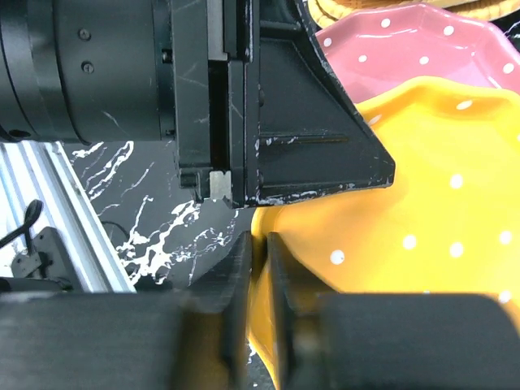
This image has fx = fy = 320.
Query: tcp to the dotted orange glazed plate at (439, 231) along the approach axis, how far
I need it in inches.
Result: 0.3 inches.
Query: tcp to the pink dotted plate at (376, 49) along the approach axis, how far
I need it in inches.
Result: 6.9 inches.
Query: Is the gripper to the left of the pink dotted plate at (376, 49) in the image? (Y/N)
Result: Y.
Query: How far to the side of the end effector does the dotted orange glazed plate at (439, 231) lie, in inches?
Result: 3.6 inches right.
